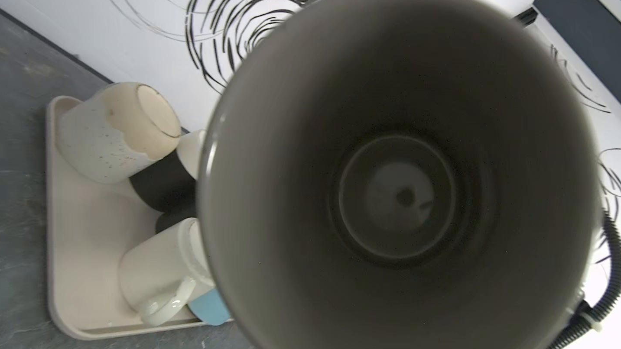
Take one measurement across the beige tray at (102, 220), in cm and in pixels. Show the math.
True span: about 22.4 cm
Edge pixels: (46, 125), (134, 334)
Apparent span = sqrt((134 - 46)^2 + (334 - 125)^2) = 227 px
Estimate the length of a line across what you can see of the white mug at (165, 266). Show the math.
True span: about 8.2 cm
Edge pixels: (149, 238), (186, 304)
Apparent span = sqrt((186 - 149)^2 + (304 - 238)^2) = 76 px
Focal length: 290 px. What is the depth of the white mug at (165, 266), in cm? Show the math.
Distance from the camera = focal length * true span / apparent span = 290 * 8.2 / 76 = 31.3 cm
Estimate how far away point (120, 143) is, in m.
0.320
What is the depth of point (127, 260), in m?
0.322
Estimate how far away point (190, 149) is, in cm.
39.9
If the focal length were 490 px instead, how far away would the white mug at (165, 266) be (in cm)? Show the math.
Distance from the camera = focal length * true span / apparent span = 490 * 8.2 / 76 = 52.9 cm
